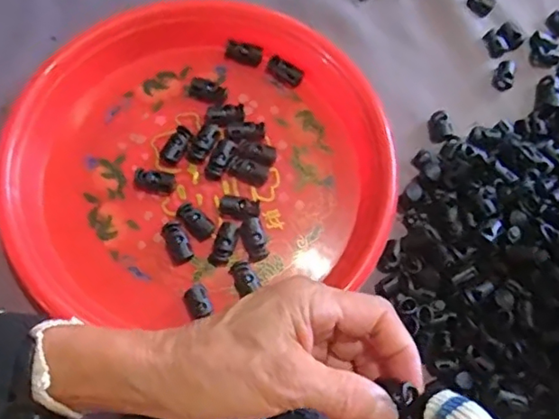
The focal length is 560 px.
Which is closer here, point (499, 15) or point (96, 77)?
point (96, 77)

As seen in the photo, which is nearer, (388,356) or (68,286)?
(388,356)

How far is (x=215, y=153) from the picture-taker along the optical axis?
39.6 cm

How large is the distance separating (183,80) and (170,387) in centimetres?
25.3

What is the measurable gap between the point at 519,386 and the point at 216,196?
229mm

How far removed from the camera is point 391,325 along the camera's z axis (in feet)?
0.839

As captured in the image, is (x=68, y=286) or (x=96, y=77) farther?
(x=96, y=77)

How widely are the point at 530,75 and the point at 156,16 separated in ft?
0.929

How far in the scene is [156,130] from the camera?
16.11 inches

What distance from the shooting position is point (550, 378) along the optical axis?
0.333 m

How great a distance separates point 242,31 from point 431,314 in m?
0.246

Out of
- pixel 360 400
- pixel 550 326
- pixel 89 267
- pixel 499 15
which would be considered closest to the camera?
pixel 360 400

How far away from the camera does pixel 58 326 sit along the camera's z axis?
254mm

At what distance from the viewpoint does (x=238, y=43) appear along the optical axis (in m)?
0.433

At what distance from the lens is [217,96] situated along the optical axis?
1.372ft

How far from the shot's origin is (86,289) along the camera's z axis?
36.7cm

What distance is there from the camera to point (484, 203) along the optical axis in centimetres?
36.9

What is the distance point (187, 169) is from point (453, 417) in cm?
24.5

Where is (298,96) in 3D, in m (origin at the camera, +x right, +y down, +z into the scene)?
(0.014, -0.083, 0.426)

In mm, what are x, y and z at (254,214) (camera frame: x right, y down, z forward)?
(-17, 4, 382)

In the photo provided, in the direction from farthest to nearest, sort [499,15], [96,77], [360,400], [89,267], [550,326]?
[499,15]
[96,77]
[89,267]
[550,326]
[360,400]

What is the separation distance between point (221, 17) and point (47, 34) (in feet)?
0.434

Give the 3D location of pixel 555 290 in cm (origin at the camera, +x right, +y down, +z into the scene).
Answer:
(16.7, 4.9, 33.9)
